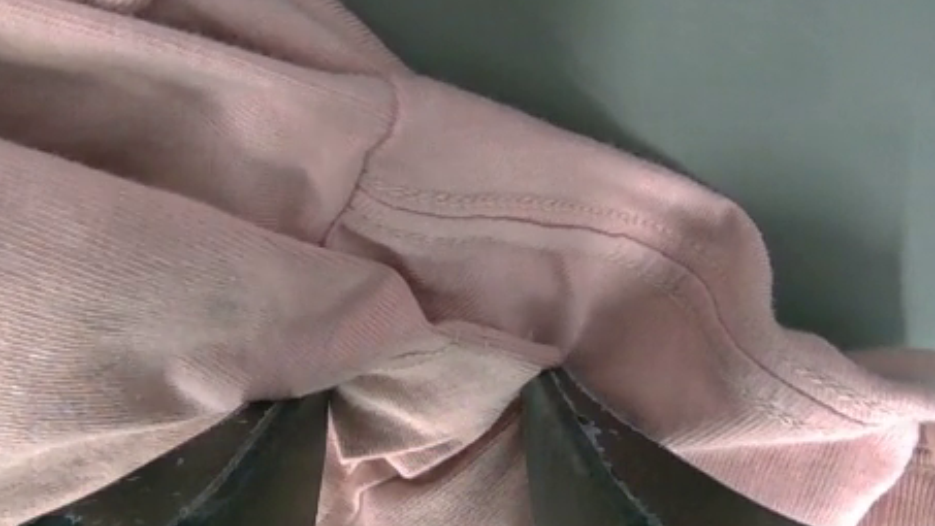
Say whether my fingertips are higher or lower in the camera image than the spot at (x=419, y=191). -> The fingertips are lower in the camera image.
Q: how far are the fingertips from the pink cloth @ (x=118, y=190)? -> 64 millimeters from the fingertips.
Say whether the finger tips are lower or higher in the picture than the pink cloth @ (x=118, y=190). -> The finger tips are lower in the picture.
